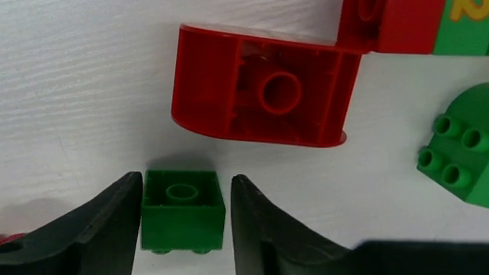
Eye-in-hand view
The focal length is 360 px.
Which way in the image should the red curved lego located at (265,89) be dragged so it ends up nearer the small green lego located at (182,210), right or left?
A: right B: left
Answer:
B: left
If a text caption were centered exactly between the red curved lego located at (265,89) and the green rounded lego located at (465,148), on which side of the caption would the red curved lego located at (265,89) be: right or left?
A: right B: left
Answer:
B: left
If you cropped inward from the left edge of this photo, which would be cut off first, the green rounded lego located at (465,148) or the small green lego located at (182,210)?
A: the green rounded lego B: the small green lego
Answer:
B: the small green lego
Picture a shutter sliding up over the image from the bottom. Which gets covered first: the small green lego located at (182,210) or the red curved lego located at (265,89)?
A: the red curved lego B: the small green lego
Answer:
B: the small green lego
